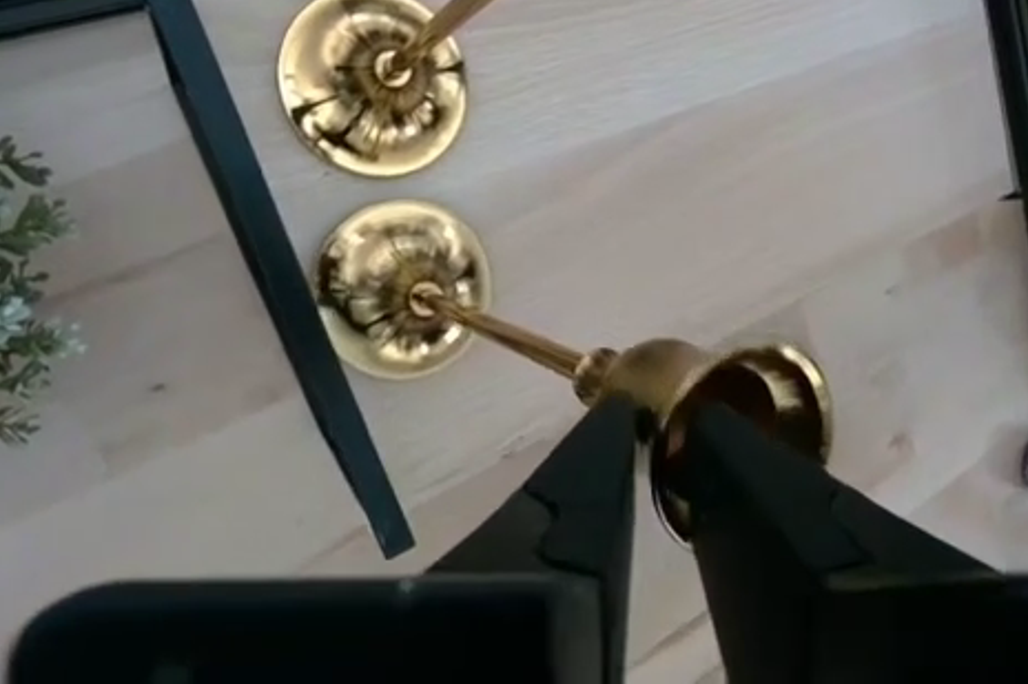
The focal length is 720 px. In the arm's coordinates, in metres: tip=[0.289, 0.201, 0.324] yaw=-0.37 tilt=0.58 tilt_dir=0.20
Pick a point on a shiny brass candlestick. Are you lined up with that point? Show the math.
Shiny brass candlestick: pixel (399, 273)
Spot straight below the gripper: (389, 328)
Error right in the image: about 0.004 m
Error up in the image: about 0.019 m
Image right, in the arm's axes = (cos(yaw), sin(yaw)) = (cos(-0.37), sin(-0.37)) = (0.932, -0.362)
Image up, in the arm's axes = (-sin(yaw), cos(yaw)) = (0.362, 0.932)
Move = error right * image right + error up * image up = 0.004 * (0.932, -0.362) + 0.019 * (0.362, 0.932) = (0.011, 0.016) m
Target = tip + move = (0.289, 0.201) + (0.011, 0.016) = (0.300, 0.217) m
Distance to move = sqrt(0.011^2 + 0.016^2) = 0.019 m
Lined up (within 0.02 m)? 0.019 < 0.02, so yes
